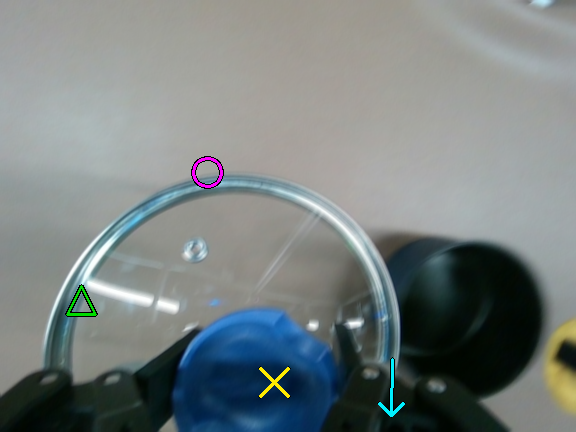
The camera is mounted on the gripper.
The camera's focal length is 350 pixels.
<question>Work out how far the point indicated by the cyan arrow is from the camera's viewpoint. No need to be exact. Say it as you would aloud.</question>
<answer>ten centimetres</answer>
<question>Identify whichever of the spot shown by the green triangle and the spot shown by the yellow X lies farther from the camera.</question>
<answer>the spot shown by the green triangle</answer>
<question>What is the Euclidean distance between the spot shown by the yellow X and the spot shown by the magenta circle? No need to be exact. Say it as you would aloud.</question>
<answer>thirty-one centimetres</answer>
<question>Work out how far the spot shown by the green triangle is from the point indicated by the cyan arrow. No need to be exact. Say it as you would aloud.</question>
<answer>fifteen centimetres</answer>
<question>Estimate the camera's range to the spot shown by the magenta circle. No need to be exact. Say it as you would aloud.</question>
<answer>forty centimetres</answer>
